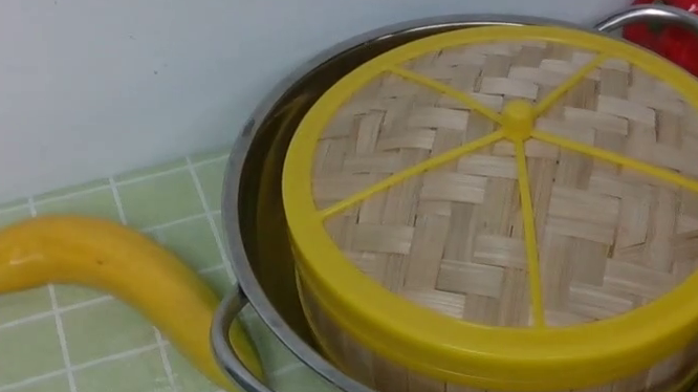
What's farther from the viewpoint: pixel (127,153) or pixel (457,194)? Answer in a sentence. Given pixel (127,153) and pixel (457,194), the farther one from the lens is pixel (127,153).
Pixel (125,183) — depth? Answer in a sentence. The camera's distance to pixel (125,183) comes out to 57.5 cm.
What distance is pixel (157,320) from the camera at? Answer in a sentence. The depth of pixel (157,320) is 48.7 cm.
